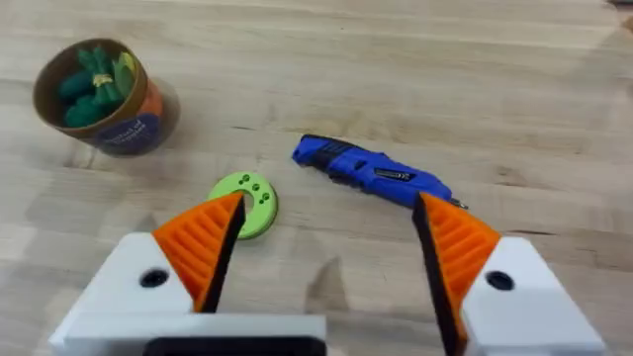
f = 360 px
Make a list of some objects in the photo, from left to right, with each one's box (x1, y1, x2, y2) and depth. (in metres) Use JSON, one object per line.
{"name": "brown paper cup", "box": [33, 39, 166, 154], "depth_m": 0.473}
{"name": "green plastic ring", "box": [208, 171, 278, 239], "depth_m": 0.455}

